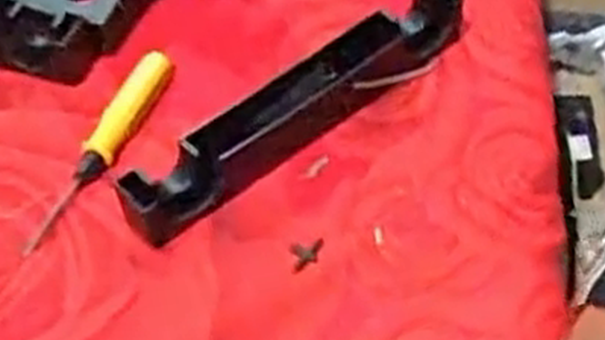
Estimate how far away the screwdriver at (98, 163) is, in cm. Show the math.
Edge pixels: (162, 51), (24, 256)
Real size parallel to the image plane ~ 11.4 cm
Size in the image = sqrt((162 - 24)**2 + (256 - 51)**2) = 247 px
Focal length ~ 1090 px
Distance = focal length * real size / size in the image = 1090 * 11.4 / 247 = 50.3 cm
